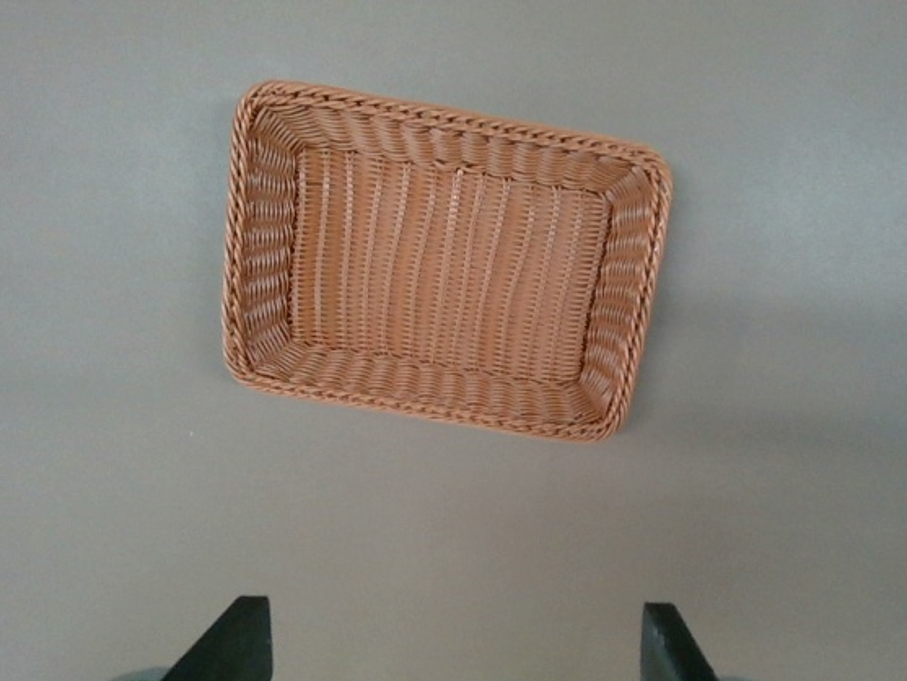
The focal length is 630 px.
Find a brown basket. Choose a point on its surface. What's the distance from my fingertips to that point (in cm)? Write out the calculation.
Where the fingertips would meet: at (457, 636), depth: about 16.4 cm
Brown basket: at (435, 261), depth: about 56.3 cm
Ahead = object depth - fingertip depth = 56.3 - 16.4 = 39.9 cm
Right of the fingertips: about -4.4 cm
Down from the fingertips: about -18.4 cm
Total distance = sqrt(ahead^2 + right^2 + down^2) = sqrt(39.9^2 + (-4.4)^2 + (-18.4)^2) = 44.2 cm
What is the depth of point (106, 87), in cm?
53.2
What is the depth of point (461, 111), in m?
0.483
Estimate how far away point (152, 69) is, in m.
0.528
